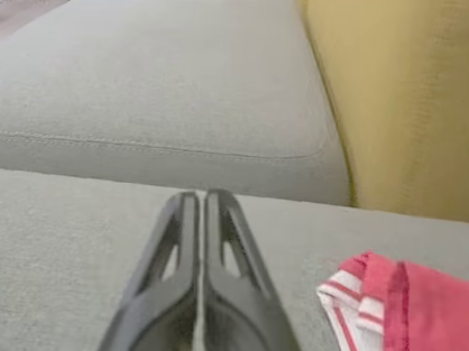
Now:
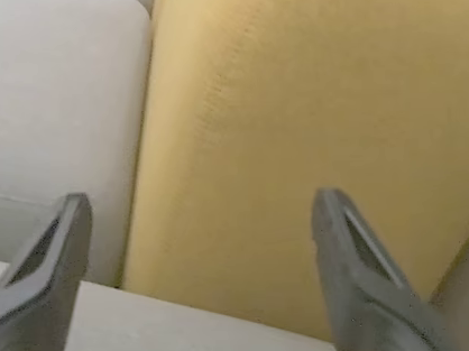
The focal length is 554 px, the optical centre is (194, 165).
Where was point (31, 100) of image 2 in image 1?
[236, 75]
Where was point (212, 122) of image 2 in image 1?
[451, 37]
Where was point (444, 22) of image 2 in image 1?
out of view
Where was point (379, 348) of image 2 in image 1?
on the gripper
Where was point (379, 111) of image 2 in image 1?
out of view
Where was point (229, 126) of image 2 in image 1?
out of view
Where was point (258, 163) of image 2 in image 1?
out of view
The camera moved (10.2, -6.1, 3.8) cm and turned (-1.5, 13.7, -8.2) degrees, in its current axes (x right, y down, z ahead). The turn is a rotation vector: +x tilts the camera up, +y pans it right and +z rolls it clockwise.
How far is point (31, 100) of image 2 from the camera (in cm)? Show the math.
Match in image 1: (236, 75)
Lens distortion: small
With the camera's turn undone = (236, 75) rotated by (1.5, -13.7, 8.2) degrees = (117, 57)
Shift in x = 117 - 31 = 86 px
Pixels from centre = 117 - 194 = -77 px
Depth = (focal length × move right - pixels from centre × move ahead) / shift = (554 × 10.2 - (-77) × 3.8) / 86 = (5650.8 - (-292.6)) / 86 = 5943.4 / 86 = 69.1 cm
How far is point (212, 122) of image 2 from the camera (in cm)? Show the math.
Match in image 1: (451, 37)
Lens distortion: small
With the camera's turn undone = (451, 37) rotated by (1.5, -13.7, 8.2) degrees = (320, 59)
Shift in x = 320 - 212 = 108 px
Pixels from centre = 320 - 194 = 126 px
Depth = (focal length × move right - pixels from centre × move ahead) / shift = (554 × 10.2 - 126 × 3.8) / 108 = (5650.8 - 478.8) / 108 = 5172 / 108 = 47.9 cm
